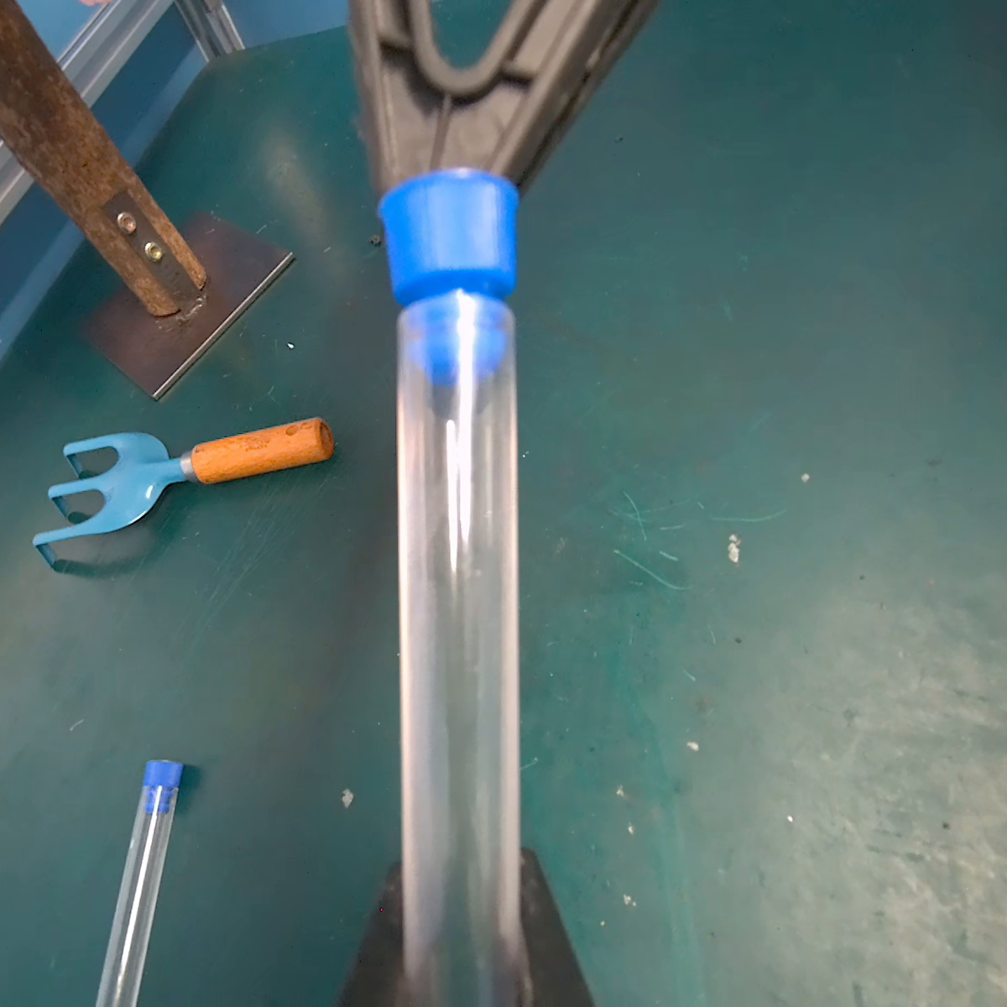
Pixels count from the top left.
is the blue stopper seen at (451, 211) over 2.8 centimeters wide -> No.
